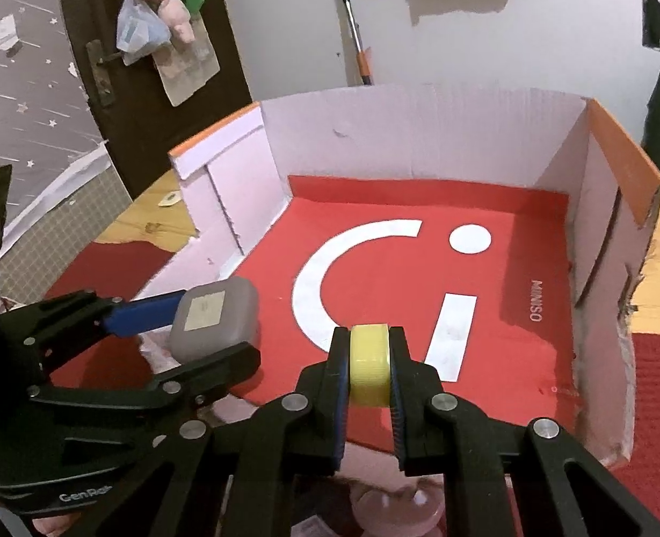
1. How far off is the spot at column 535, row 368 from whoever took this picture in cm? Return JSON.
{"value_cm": 14.5}
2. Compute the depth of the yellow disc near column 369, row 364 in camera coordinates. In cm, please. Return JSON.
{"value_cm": 10.0}
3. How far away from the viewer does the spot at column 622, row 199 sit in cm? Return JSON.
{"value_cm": 10.8}
